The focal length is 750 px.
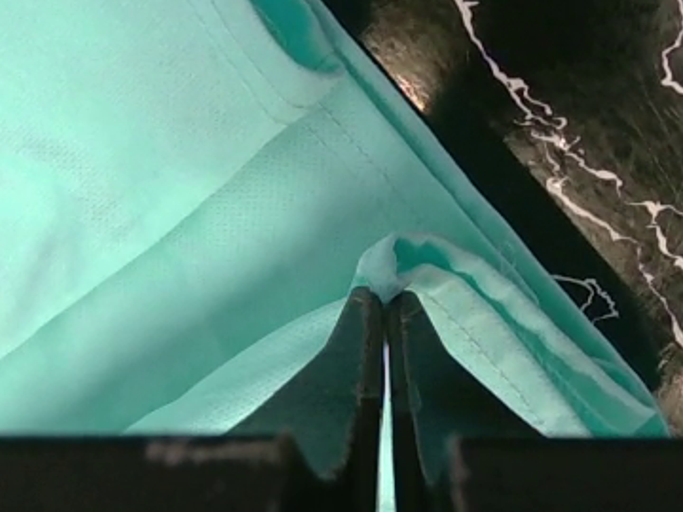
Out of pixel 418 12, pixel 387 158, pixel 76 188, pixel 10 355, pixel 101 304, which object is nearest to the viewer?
pixel 418 12

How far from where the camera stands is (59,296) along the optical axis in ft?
0.737

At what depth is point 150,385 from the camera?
236mm

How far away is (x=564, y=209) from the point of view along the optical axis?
0.534ft

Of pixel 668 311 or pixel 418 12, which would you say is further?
pixel 668 311

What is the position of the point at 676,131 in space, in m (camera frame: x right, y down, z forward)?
(0.068, -0.025, 0.144)

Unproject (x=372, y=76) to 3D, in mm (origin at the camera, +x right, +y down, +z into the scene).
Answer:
(7, -38, 154)

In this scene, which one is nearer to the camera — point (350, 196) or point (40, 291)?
point (350, 196)

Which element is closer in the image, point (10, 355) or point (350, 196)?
point (350, 196)

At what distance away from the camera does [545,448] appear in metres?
0.034

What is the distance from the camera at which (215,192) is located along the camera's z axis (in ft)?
0.607

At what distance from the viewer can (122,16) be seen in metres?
0.161

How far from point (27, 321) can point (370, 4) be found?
15.3 centimetres

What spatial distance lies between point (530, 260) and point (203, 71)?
8.5cm

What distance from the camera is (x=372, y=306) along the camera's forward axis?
134 millimetres

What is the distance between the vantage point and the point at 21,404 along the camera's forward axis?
10.24 inches

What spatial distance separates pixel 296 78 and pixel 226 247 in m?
0.057

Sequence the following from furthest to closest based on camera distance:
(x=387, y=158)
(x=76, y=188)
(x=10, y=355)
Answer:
(x=10, y=355) → (x=76, y=188) → (x=387, y=158)

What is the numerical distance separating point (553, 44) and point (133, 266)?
5.03 inches

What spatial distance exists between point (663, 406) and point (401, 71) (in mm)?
113

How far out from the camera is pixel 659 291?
0.555ft

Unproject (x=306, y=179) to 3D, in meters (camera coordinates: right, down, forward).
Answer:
(-0.008, -0.018, 0.175)
